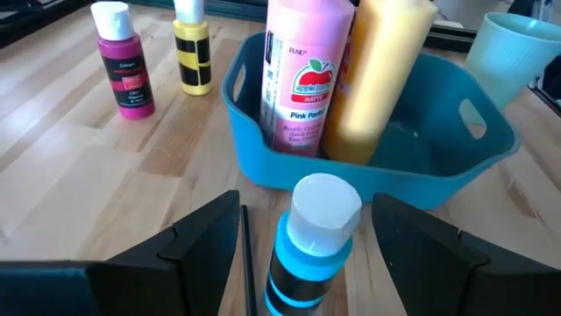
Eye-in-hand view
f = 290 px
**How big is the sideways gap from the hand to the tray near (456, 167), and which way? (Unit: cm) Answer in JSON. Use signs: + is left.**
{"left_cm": -13.5}

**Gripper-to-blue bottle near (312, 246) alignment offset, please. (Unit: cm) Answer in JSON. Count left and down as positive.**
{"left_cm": -0.1, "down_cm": 1.0}

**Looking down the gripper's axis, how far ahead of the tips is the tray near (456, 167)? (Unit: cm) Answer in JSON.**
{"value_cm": 12.4}

